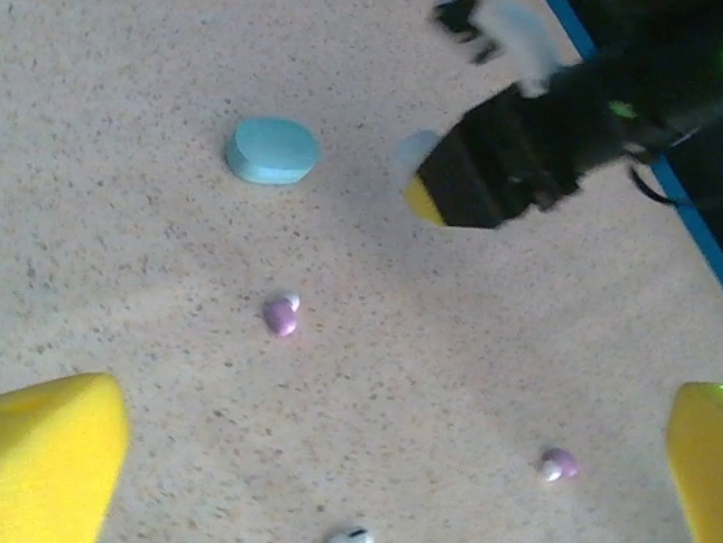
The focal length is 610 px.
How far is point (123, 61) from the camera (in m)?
0.390
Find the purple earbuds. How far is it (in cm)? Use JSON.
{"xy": [281, 314], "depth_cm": 35.1}
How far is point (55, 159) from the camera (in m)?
0.335
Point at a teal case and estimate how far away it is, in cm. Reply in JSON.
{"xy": [273, 150], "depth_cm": 39.1}
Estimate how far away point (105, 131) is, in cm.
36.0
